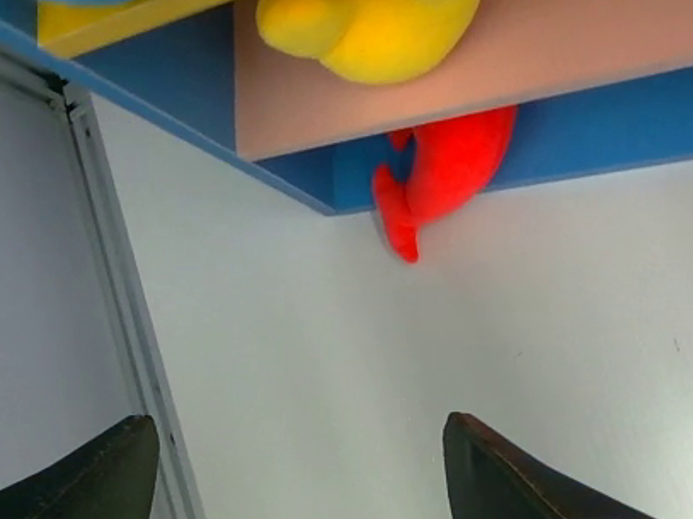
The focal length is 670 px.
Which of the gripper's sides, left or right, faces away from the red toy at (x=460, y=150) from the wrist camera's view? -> Left
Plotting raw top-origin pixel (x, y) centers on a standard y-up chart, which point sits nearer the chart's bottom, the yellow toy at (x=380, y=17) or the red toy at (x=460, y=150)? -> The yellow toy
